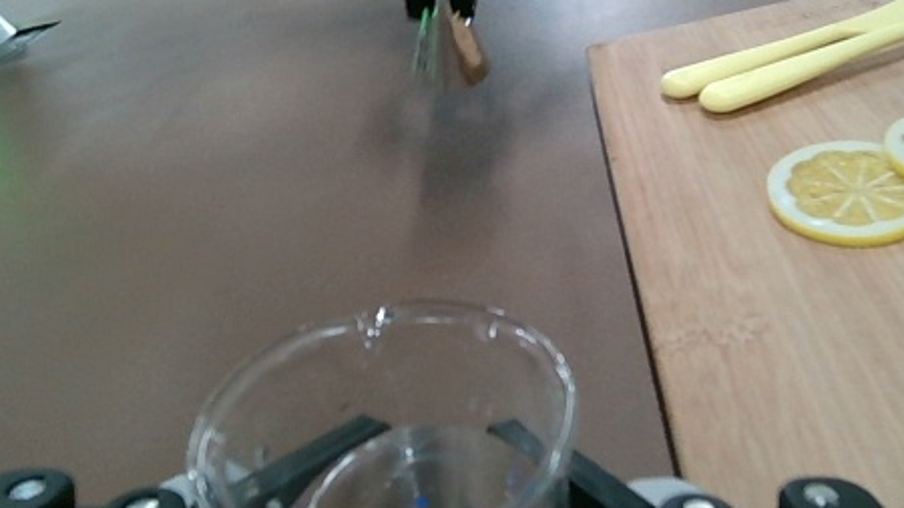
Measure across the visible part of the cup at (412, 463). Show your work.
True span ~ 5.5 cm
Opposite edges: (189, 463), (567, 463)
Span in the image = 567 - 189 = 378 px
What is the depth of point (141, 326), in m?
0.351
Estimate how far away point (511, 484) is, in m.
0.135
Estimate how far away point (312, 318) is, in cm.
32.3
